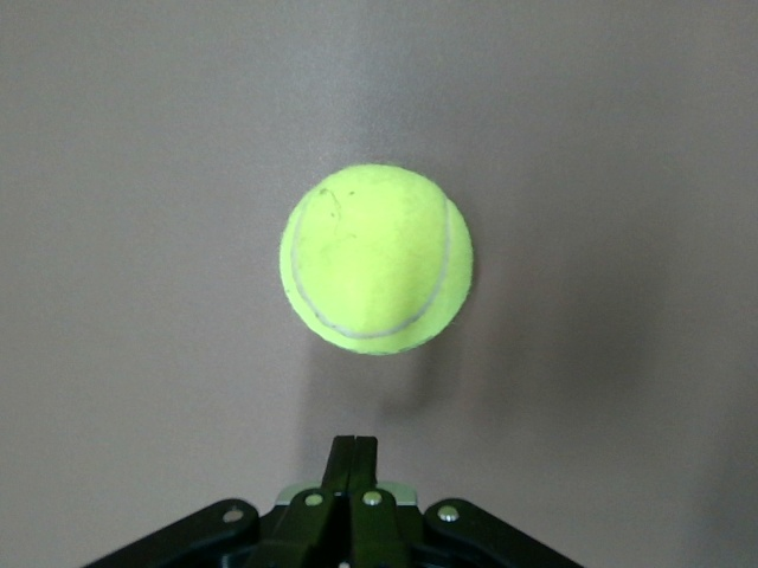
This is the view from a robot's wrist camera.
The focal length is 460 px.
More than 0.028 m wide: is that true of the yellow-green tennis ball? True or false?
True.
